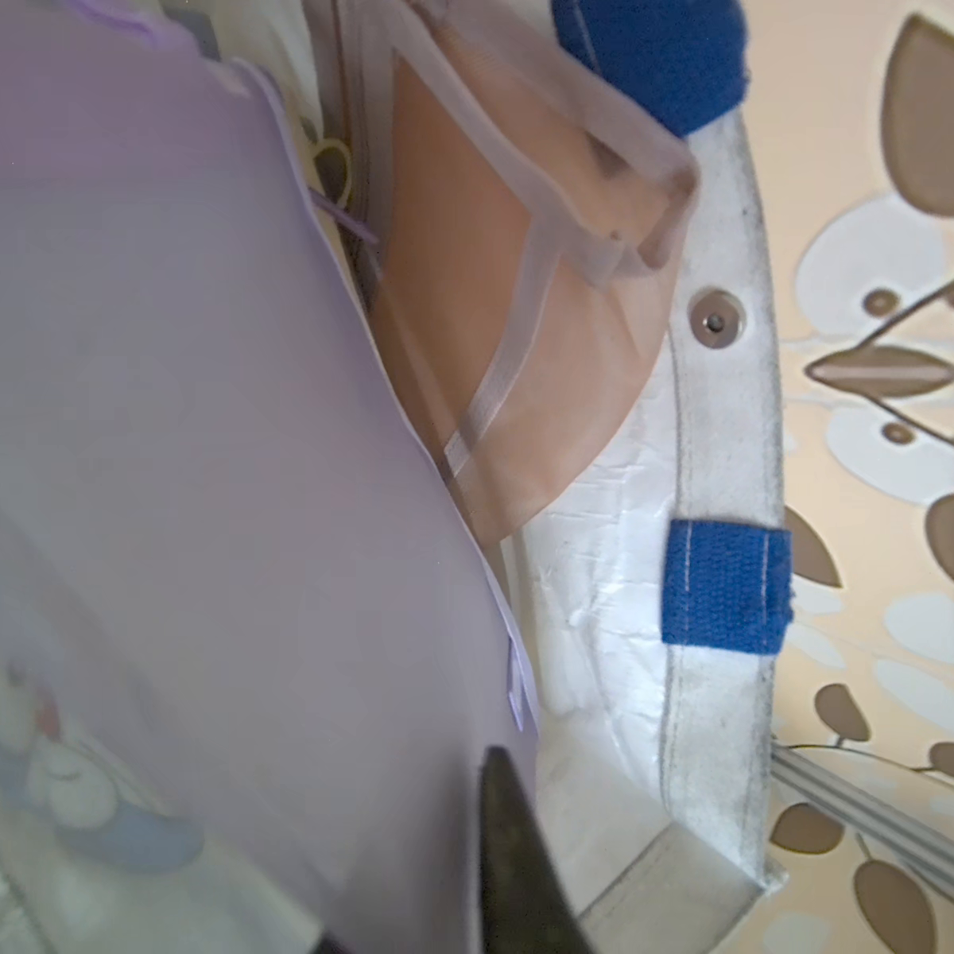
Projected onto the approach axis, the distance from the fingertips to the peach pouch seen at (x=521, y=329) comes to 4 inches.
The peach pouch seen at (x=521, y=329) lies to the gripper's right.
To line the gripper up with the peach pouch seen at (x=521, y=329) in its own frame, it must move 2 inches up.
